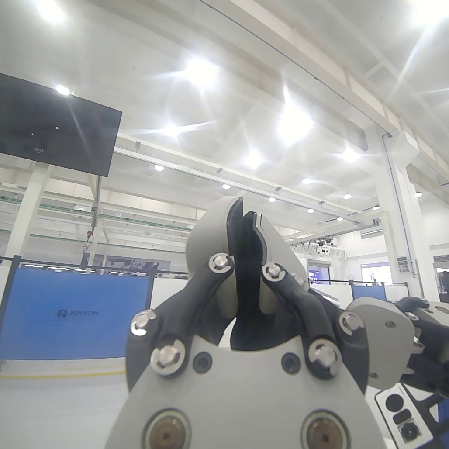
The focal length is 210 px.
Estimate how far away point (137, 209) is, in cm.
668.1
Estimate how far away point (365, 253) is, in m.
7.586
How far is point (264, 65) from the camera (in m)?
4.071
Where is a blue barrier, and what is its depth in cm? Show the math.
Pixel: (62, 315)
Edges: (70, 359), (77, 273)
Span in the image = sqrt((77 - 70)^2 + (359 - 273)^2) = 86 px
True span: about 94.6 cm
Distance from the camera = focal length * true span / span in the image = 210 * 94.6 / 86 = 231.0 cm
